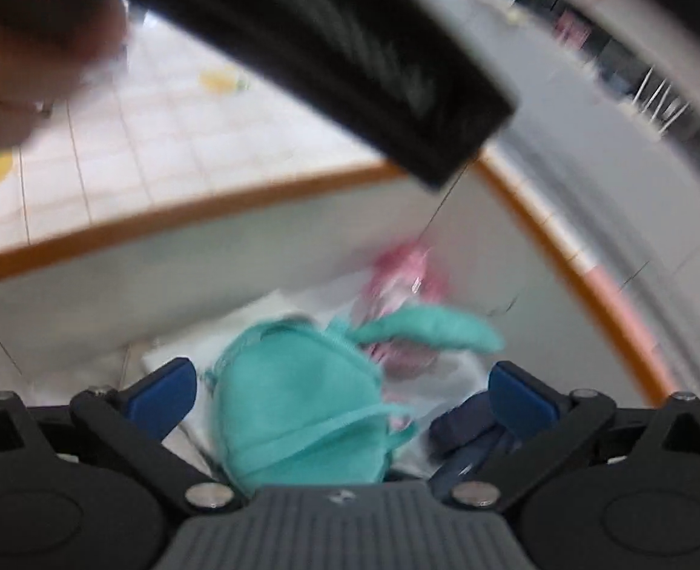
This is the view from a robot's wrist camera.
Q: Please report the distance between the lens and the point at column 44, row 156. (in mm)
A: Maybe 306 mm.
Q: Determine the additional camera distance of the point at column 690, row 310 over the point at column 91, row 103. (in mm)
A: About 904 mm further away.
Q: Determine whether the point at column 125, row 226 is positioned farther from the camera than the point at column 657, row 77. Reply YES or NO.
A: NO.
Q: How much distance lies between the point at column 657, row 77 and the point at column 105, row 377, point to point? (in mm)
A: Around 1850 mm, point to point.
